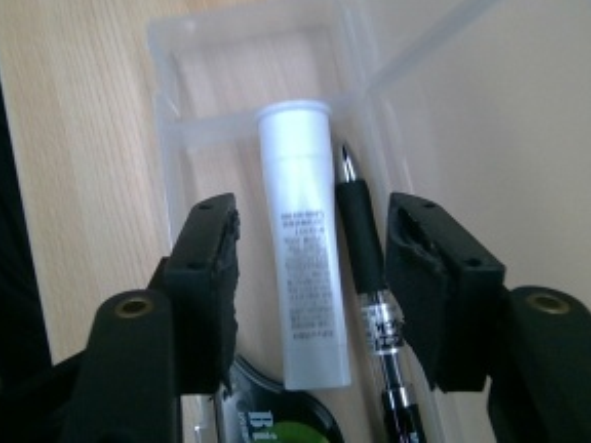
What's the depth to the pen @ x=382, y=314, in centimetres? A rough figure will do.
Depth: 14 centimetres.
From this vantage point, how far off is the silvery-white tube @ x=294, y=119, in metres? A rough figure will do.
Estimated at 0.15 metres.
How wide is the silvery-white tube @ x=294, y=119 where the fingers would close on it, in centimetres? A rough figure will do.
2 centimetres or so.
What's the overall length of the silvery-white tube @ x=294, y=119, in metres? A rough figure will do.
Roughly 0.09 metres.
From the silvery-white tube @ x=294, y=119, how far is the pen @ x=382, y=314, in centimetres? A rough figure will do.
The distance is about 7 centimetres.
